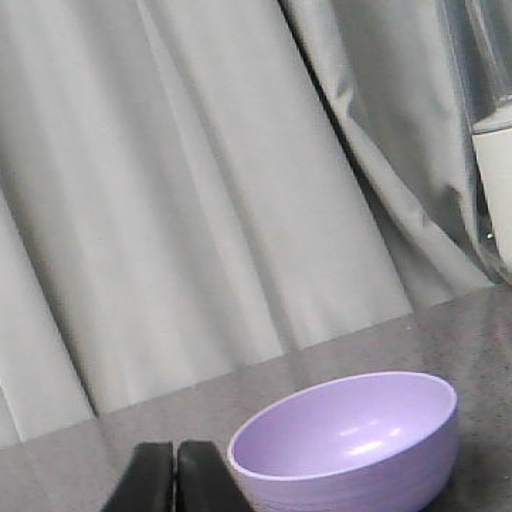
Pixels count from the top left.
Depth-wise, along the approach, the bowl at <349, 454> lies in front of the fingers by 29.3 centimeters.
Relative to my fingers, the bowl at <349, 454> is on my right.
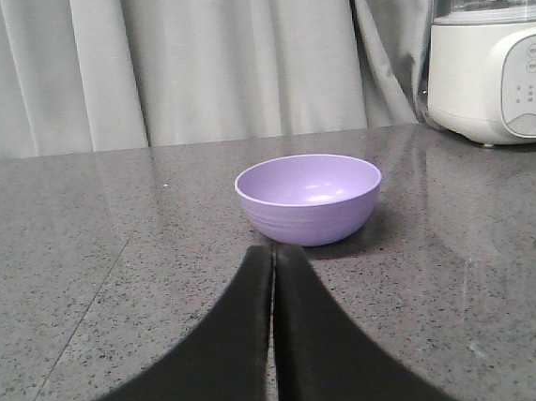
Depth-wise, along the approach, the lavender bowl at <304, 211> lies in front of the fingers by 22.6 centimeters.
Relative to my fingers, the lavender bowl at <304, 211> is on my right.
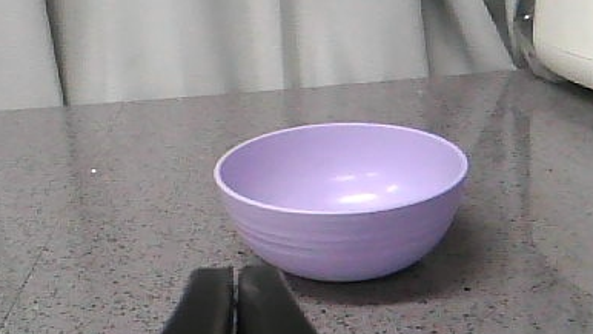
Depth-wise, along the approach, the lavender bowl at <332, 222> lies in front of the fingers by 20.9 centimeters.
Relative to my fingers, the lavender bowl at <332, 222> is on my right.
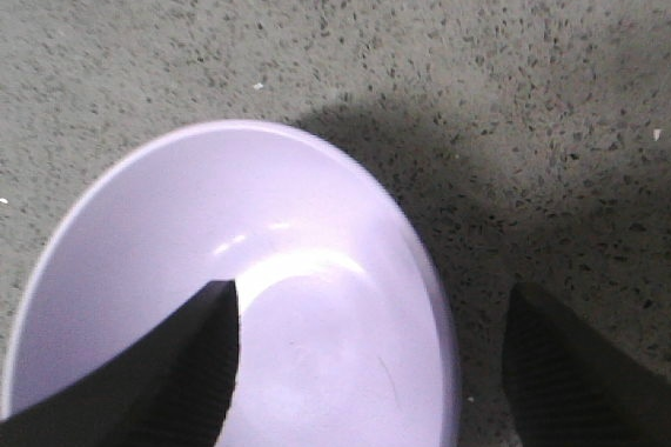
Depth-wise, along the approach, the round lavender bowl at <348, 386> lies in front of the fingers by 3.5 centimeters.
